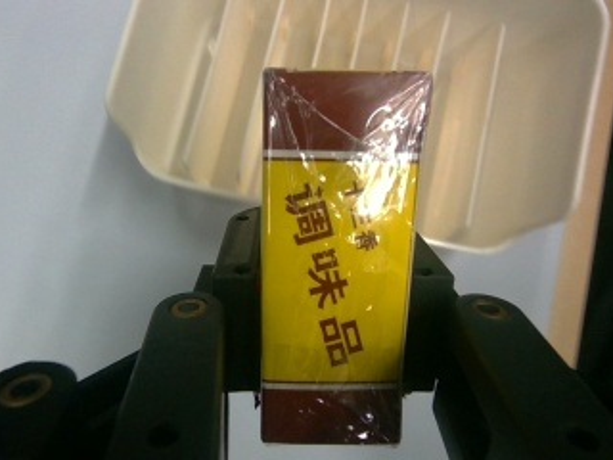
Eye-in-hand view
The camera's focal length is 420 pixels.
Next, the distance between the spot at [537, 217] and the spot at [230, 211].
A. 305 mm
B. 184 mm
Answer: B
What distance is there between the spot at [303, 357] and the spot at [345, 334]?
Answer: 9 mm
what depth is the spot at [537, 217] at
A. 949 mm
B. 465 mm
C. 228 mm
Answer: C
The spot at [48, 123] vs the spot at [525, 165]: how much deeper into the scene is the first?
A. 23 mm
B. 38 mm
Answer: B
Which is farther away in this picture, the spot at [602, 131] or the spot at [303, 357]?
A. the spot at [602, 131]
B. the spot at [303, 357]
Answer: A
Which is farther from the spot the photo was taken from, the spot at [345, 334] or the spot at [230, 211]?
A. the spot at [230, 211]
B. the spot at [345, 334]
Answer: A
I'd like to know the distance between the spot at [525, 165] and the spot at [48, 123].
A. 191 mm
B. 116 mm
C. 317 mm
Answer: C
